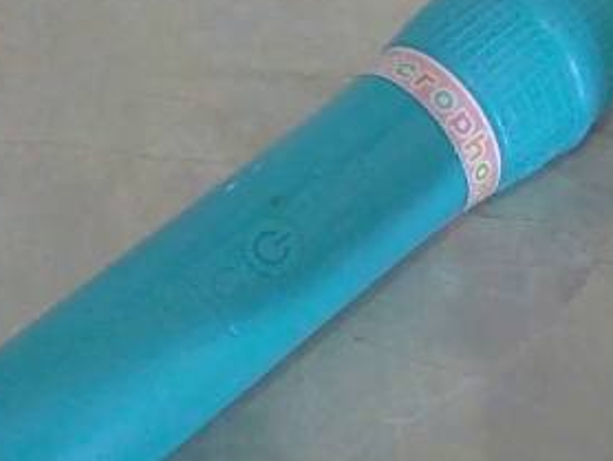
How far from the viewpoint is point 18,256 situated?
0.206 m

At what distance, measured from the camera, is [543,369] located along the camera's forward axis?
166 mm

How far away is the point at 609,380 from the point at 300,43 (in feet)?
0.422

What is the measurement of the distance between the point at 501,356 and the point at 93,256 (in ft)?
0.307

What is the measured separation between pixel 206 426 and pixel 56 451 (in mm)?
35

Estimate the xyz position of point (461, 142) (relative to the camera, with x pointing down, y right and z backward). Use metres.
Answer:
(-0.017, 0.030, -0.163)

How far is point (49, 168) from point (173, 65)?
1.75 inches

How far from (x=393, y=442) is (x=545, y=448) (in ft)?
0.093

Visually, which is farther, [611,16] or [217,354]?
[611,16]

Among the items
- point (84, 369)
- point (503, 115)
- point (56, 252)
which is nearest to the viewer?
point (84, 369)

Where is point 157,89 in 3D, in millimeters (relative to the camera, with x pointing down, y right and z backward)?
(-37, -38, -238)

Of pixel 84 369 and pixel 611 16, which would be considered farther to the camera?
pixel 611 16

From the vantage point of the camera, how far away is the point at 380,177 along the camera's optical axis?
0.515 feet

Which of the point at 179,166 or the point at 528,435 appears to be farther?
the point at 179,166

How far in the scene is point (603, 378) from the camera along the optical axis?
162 millimetres

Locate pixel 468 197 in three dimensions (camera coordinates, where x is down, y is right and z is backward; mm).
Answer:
(-7, 32, -170)

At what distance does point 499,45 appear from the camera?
0.548 feet

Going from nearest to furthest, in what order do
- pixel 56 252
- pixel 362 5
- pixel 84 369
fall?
pixel 84 369
pixel 56 252
pixel 362 5

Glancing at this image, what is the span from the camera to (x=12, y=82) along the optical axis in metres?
0.247

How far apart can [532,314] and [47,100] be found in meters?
0.141

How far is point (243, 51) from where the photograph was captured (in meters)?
0.243

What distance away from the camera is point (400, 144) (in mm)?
160

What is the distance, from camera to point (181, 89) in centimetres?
23.6
